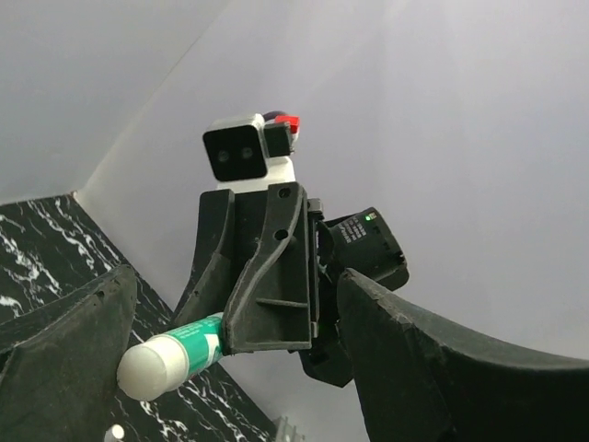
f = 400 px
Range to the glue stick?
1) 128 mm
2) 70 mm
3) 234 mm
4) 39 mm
1) 128 mm
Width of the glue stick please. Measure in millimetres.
17 mm
